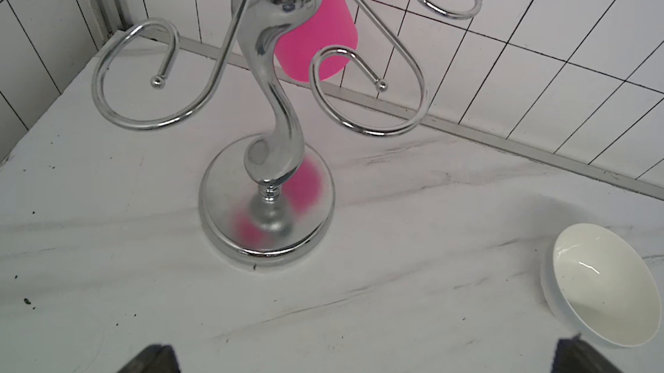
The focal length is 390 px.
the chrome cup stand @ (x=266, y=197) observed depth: 0.420 m
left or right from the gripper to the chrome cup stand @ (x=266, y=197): left
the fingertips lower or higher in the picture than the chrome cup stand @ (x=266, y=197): lower
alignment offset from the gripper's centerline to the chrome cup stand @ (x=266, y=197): left 0.090 m, then down 0.158 m
